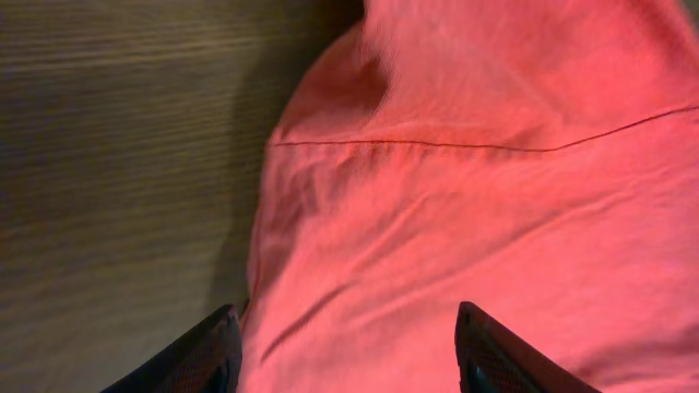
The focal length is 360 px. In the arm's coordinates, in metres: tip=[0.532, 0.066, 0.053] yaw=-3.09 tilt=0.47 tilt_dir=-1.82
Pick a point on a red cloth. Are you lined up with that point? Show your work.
Red cloth: at (482, 176)
Going straight down, the gripper lands at: (326, 273)
Offset right in the picture: about 0.072 m
Offset up in the picture: about 0.044 m
Picture right, in the arm's axes = (cos(yaw), sin(yaw)) = (cos(-3.09), sin(-3.09)) = (-0.999, -0.052)
Picture up, in the arm's axes = (-sin(yaw), cos(yaw)) = (0.052, -0.999)
Move = offset right * picture right + offset up * picture up = 0.072 * (-0.999, -0.052) + 0.044 * (0.052, -0.999) = (-0.070, -0.048) m
Goal = tip + move = (0.532, 0.066) + (-0.070, -0.048) = (0.462, 0.018) m
Distance to move = sqrt((-0.070)^2 + (-0.048)^2) = 0.085 m
Lined up (within 0.02 m)? 0.085 >= 0.02, so no
